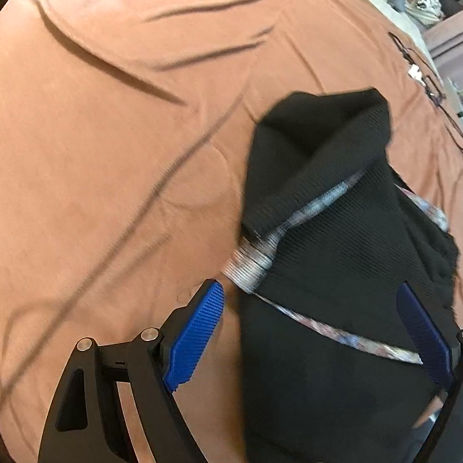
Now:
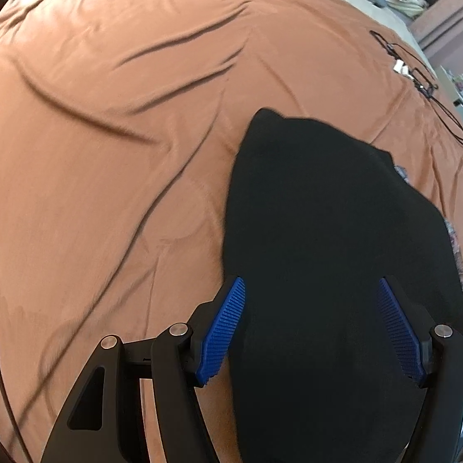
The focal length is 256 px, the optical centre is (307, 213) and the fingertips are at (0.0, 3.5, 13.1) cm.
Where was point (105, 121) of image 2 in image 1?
[130, 71]
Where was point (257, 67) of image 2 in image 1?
[286, 48]
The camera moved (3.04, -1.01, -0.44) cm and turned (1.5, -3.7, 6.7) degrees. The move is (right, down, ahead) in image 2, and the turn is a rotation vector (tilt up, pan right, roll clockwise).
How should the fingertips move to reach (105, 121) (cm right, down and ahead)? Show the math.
Match in image 1: (130, 71)
Lens distortion: too large to triangulate
Depth ≈ 14.5 cm
Right of the camera ≈ -15.9 cm
Down from the camera ≈ -7.2 cm
Offset = (right, down, depth) − fingertips = (-15.9, -7.2, 14.5) − (0.0, 3.5, 13.1) = (-15.9, -10.7, 1.4) cm
Between the fingers? no
